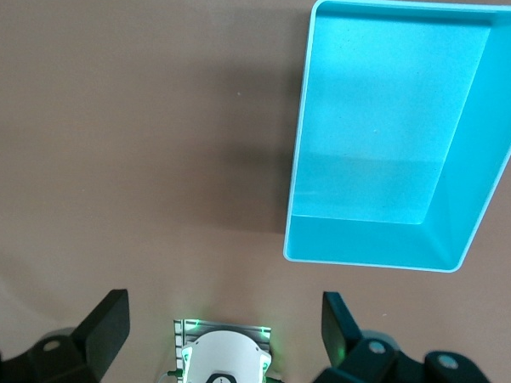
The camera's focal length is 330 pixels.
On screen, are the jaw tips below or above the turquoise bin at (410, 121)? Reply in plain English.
The jaw tips appear below the turquoise bin at (410, 121) in the photo.

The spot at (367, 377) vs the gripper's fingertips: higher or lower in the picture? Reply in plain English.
The spot at (367, 377) is lower in the picture.

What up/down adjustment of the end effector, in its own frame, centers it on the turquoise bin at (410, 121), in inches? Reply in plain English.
The gripper's vertical error to the turquoise bin at (410, 121), expressed in its own frame, is 4.2 in up.

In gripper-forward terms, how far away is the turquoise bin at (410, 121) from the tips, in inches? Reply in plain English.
The gripper's remaining advance to be level with the turquoise bin at (410, 121) is 12.0 in.

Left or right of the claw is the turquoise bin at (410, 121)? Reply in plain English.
For alignment with the turquoise bin at (410, 121), the direction of travel is right.

